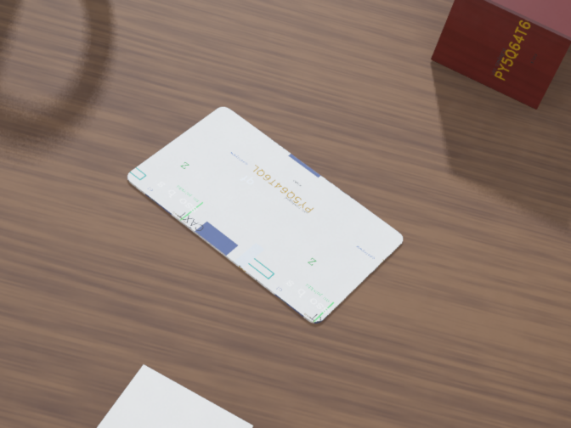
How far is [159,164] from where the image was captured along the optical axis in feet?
1.382

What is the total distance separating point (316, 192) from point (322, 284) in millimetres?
41

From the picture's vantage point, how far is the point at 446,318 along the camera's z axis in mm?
405

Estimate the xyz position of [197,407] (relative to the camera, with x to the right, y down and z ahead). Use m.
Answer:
(-0.025, 0.054, 0.333)

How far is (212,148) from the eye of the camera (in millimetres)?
431

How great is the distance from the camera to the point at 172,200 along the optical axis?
412 millimetres

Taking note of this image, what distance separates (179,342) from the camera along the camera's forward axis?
0.376m

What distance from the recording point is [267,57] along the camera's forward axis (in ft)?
1.541

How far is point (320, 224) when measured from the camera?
0.419 metres

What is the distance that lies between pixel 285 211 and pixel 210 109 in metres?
0.054

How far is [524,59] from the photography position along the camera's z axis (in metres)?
0.468

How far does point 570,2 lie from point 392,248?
0.430 feet

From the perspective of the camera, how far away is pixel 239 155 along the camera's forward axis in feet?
1.416

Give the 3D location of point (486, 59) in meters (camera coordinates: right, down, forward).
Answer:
(0.080, -0.062, 0.477)

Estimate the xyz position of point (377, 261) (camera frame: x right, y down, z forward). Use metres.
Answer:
(0.032, 0.017, 0.413)

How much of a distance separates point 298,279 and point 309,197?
3.8 centimetres

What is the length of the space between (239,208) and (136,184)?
3.6 centimetres
